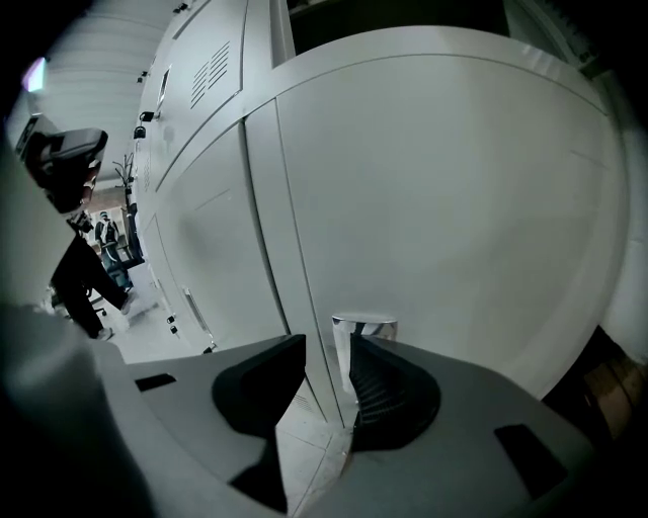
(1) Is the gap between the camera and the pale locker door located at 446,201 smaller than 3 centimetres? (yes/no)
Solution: no
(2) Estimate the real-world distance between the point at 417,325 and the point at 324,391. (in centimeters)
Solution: roughly 13.7 centimetres
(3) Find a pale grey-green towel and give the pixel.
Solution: pale grey-green towel not found
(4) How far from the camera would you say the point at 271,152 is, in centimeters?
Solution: roughly 8.2 centimetres
